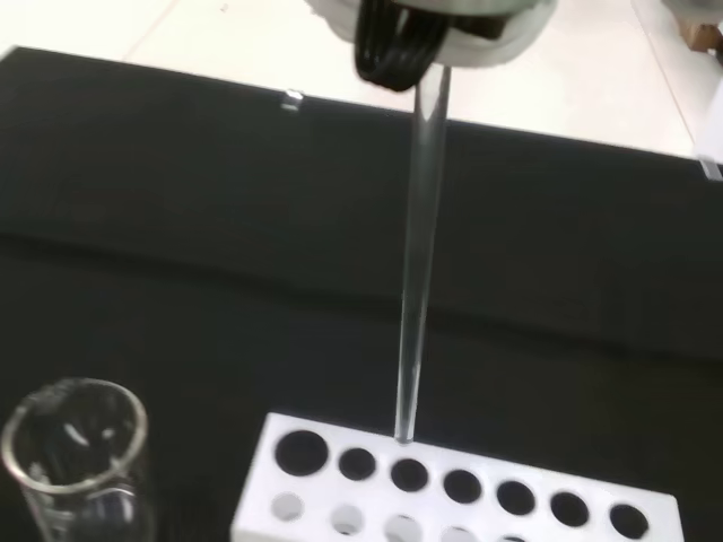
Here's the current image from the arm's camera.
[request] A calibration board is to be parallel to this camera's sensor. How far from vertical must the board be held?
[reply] 42 degrees
